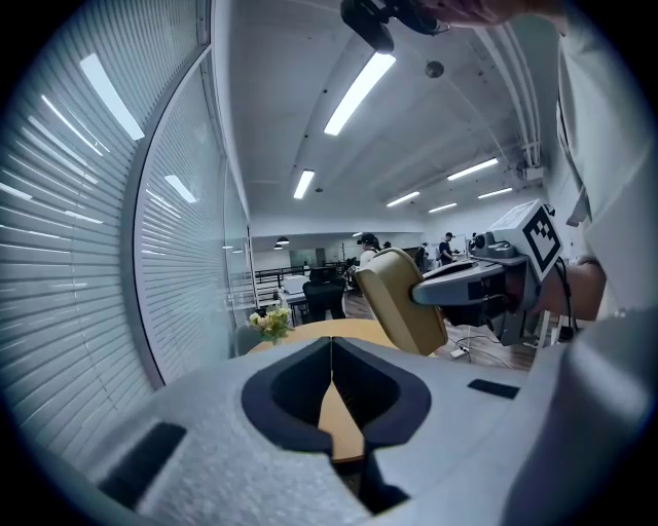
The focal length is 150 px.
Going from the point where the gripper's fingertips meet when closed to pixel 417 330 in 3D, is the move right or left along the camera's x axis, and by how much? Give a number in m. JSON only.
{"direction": "right", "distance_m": 0.102}

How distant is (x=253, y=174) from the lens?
11.699 feet

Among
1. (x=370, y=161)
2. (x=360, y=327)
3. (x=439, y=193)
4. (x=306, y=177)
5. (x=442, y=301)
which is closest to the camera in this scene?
(x=442, y=301)

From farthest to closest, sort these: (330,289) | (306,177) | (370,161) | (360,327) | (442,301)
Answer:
1. (370,161)
2. (306,177)
3. (330,289)
4. (360,327)
5. (442,301)

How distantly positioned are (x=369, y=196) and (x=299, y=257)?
3.58 meters

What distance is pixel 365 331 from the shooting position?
1017 mm

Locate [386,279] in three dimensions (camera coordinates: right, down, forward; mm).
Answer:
(66, 21, 173)

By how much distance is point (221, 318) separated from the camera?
962 mm

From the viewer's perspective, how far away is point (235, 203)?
195.3cm

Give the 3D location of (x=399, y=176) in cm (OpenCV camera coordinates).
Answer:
(224.7, -276.6, 435.6)

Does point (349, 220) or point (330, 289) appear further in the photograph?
point (349, 220)

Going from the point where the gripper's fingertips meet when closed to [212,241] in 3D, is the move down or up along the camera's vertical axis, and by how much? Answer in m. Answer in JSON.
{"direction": "up", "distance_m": 0.199}

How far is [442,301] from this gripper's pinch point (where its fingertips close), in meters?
0.12

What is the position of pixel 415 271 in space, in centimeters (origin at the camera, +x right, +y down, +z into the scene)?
(10.3, 1.1, 17.0)

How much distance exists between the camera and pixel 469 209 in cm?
484.3

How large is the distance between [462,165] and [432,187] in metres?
1.50

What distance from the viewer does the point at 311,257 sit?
5.82m

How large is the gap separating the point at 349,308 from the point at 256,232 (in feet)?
11.67

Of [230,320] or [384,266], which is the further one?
[230,320]

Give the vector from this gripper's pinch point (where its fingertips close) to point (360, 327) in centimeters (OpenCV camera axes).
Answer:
(22.2, 42.8, 97.5)

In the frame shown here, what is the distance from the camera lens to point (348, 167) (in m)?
3.92

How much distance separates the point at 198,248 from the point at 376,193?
6.12 m

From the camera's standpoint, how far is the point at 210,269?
0.88 m

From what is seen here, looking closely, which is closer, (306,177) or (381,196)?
(306,177)

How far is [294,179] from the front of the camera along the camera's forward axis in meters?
4.24

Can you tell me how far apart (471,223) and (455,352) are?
6.09 meters

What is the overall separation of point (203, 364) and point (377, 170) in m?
5.15
